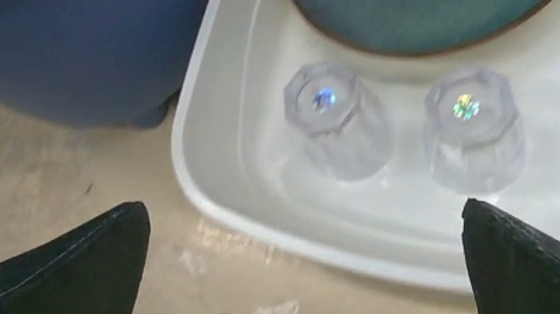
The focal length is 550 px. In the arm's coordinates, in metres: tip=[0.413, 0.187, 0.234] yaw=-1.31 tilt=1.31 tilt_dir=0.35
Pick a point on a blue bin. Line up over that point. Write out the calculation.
Blue bin: pixel (87, 48)
Where the gripper would land: (422, 311)
Offset right in the picture: about -0.168 m
Offset up in the picture: about 0.143 m
Picture right, in the arm's axes = (cos(yaw), sin(yaw)) = (cos(-1.31), sin(-1.31)) = (0.258, -0.966)
Picture up, in the arm's axes = (-sin(yaw), cos(yaw)) = (0.966, 0.258)
Move = offset right * picture right + offset up * picture up = -0.168 * (0.258, -0.966) + 0.143 * (0.966, 0.258) = (0.095, 0.199) m
New position = tip + move = (0.413, 0.187) + (0.095, 0.199) = (0.508, 0.386) m
Distance to move = sqrt(0.095^2 + 0.199^2) = 0.221 m
Lined up before the move (within 0.02 m)? 0.221 >= 0.02, so no
